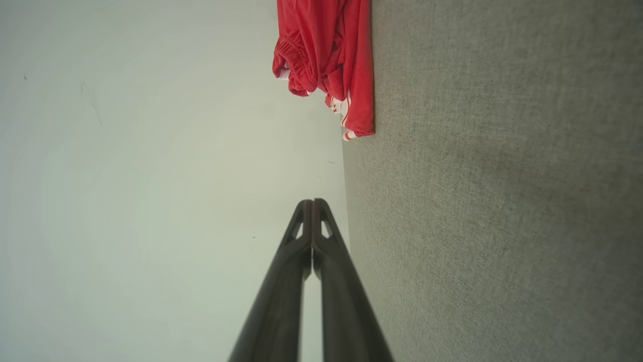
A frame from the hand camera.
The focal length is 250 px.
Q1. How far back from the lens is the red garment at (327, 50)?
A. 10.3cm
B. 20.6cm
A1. B

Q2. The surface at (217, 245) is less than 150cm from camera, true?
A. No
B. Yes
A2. B

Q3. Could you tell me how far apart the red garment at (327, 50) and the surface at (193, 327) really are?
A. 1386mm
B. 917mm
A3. B

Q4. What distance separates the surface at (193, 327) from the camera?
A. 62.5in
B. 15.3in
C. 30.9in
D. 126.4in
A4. C

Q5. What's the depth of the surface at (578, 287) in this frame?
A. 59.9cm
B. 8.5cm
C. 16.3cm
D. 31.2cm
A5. B

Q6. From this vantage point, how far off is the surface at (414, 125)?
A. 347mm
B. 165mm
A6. B

